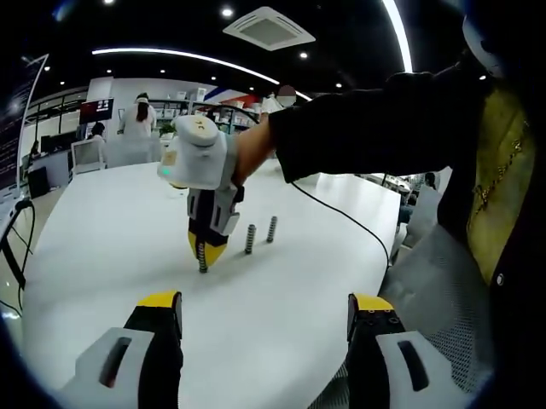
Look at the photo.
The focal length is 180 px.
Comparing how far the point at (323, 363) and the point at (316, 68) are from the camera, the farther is the point at (316, 68).
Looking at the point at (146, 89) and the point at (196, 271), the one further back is the point at (146, 89).
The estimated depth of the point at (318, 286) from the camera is 28.5 cm.
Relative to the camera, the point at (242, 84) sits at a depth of 475.0 cm.
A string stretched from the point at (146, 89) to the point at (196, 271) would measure 554.3 cm.
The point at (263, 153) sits 22.3 cm from the camera.
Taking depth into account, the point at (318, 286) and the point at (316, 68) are 459.7 cm apart.
